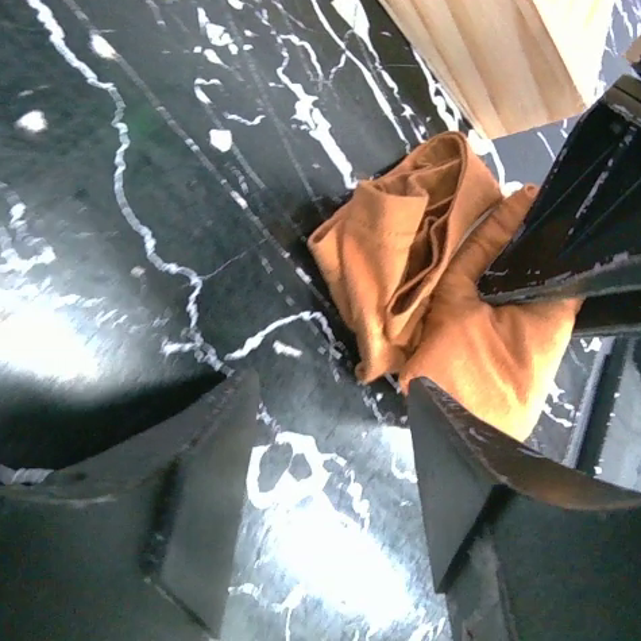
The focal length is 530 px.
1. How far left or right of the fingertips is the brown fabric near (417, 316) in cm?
2.9 cm to the right.
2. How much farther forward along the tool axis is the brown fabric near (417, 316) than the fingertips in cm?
3.6 cm.
